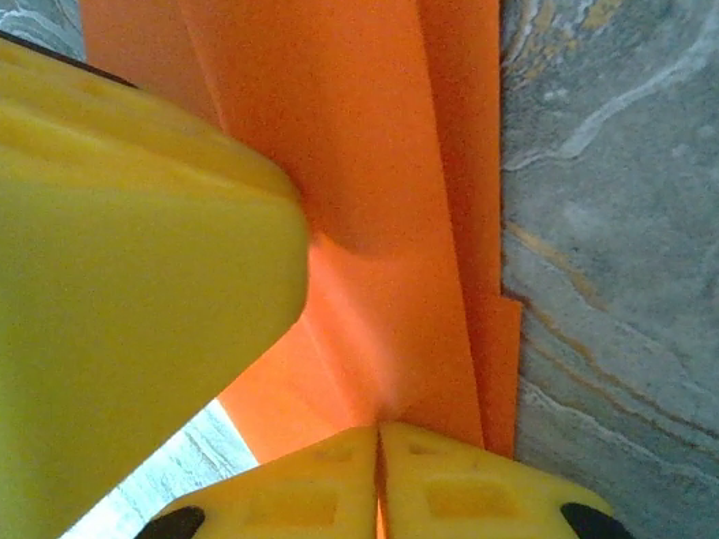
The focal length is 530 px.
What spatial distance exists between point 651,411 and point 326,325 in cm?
4.9

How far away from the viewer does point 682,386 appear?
0.062 m

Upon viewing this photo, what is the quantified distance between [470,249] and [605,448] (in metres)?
0.032

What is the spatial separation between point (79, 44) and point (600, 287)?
4.66 inches

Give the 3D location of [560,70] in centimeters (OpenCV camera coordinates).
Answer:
(2.3, -2.3, 6.0)

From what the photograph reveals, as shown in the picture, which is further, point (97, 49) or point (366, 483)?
point (97, 49)

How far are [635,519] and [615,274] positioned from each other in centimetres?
3.4

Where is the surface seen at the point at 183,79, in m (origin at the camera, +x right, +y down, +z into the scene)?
(-0.032, -0.035, 0.097)

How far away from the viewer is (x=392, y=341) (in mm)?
81

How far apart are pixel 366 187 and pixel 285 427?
0.057 m

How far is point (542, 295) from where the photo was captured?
6.9cm

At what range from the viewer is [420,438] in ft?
0.273

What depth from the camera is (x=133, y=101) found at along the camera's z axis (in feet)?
0.240

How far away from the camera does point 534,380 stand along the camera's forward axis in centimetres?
7.4

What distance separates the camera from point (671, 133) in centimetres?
5.5

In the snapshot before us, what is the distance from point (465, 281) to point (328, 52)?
0.121ft

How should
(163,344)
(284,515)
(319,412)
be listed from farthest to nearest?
1. (319,412)
2. (284,515)
3. (163,344)

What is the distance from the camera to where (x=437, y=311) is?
7.6 cm

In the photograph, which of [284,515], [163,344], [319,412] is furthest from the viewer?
[319,412]

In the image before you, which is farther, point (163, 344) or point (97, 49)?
point (97, 49)

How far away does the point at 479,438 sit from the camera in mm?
80

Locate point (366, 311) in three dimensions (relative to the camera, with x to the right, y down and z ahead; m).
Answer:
(0.001, 0.006, 0.082)
